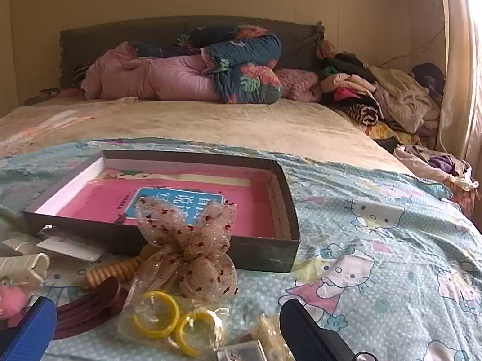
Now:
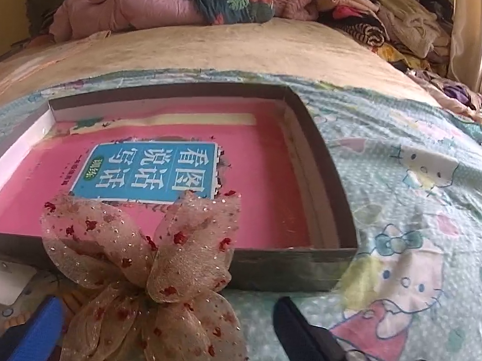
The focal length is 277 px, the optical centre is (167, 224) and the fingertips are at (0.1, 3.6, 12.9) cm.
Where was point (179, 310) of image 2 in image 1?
[203, 260]
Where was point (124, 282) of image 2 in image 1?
[174, 245]
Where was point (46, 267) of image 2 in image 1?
[111, 251]
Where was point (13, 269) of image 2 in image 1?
[90, 247]
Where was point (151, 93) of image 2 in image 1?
[178, 157]
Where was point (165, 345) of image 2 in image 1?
[193, 278]
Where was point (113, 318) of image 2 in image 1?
[166, 263]
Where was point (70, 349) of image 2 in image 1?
[139, 279]
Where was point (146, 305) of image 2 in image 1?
[183, 261]
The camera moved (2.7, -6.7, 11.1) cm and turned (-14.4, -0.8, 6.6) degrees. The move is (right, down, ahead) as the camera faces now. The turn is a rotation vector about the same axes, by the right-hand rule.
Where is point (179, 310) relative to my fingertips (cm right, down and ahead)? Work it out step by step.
Same point in image 1: (203, 260)
Lens distortion: small
Corrected for the turn = (203, 260) rotated by (14.4, 0.8, -6.6) degrees = (207, 186)
Shift in y = 186 − 310 = -124 px
Pixels from centre = 186 − 224 = -38 px
Depth = (focal length × move down − pixels from centre × move ahead) / shift = (277 × (-6.7) − (-38) × 11.1) / (-124) = (-1855.9 − (-421.8)) / (-124) = -1434.1 / (-124) = 11.6 cm
Right of the camera = (x − centre x) × depth / focal length = (179 − 167) × 11.6 / 277 = 0.5 cm
Down from the camera = (y − centre y) × depth / focal length = (310 − 224) × 11.6 / 277 = 3.6 cm
Offset = (right, down, depth) − fingertips = (0.5, 3.6, 11.6) − (0.1, 3.6, 12.9) = (0.4, 0.0, -1.3) cm
Would closing now pinch that exact spot? yes
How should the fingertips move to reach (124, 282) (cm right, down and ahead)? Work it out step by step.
Same point in image 1: (174, 245)
Lens distortion: small
Corrected for the turn = (174, 245) rotated by (14.4, 0.8, -6.6) degrees = (176, 174)
Shift in y = 174 − 282 = -108 px
Pixels from centre = 174 − 224 = -50 px
Depth = (focal length × move down − pixels from centre × move ahead) / shift = (277 × (-6.7) − (-50) × 11.1) / (-108) = (-1855.9 − (-555)) / (-108) = -1300.9 / (-108) = 12.0 cm
Right of the camera = (x − centre x) × depth / focal length = (124 − 167) × 12.0 / 277 = -1.9 cm
Down from the camera = (y − centre y) × depth / focal length = (282 − 224) × 12.0 / 277 = 2.5 cm
Offset = (right, down, depth) − fingertips = (-1.9, 2.5, 12.0) − (0.1, 3.6, 12.9) = (-2.0, -1.1, -0.9) cm
Would closing now pinch that exact spot? maybe
